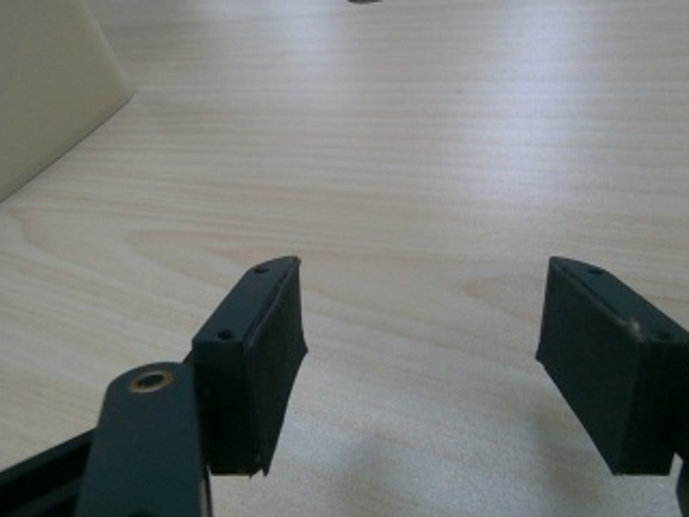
Prompt: Please report the distance between the lens and the surface at (442,434). (in cm)
Response: 11.8

Prompt: What's the camera depth reading for the surface at (113,119)? (in cm)
Response: 29.5

Prompt: What is the Euclidean distance between the surface at (54,494) and the surface at (317,141)? (in cm)
Response: 18.6

Prompt: Report the point-to-point distance between the surface at (401,59) and the surface at (113,119). (in cm)
Response: 17.8

Prompt: From the surface at (321,63), how far is the surface at (442,434)? (in cm)
Response: 23.4

Prompt: Between the surface at (401,59) and the surface at (225,175), what's closest to the camera?
Response: surface at (225,175)

Prompt: how far away is the surface at (317,141) from the camera in this shot
(in cm)
Response: 22.5

Prompt: Depth of the surface at (321,63) from the viewer? (in cm)
Response: 28.2

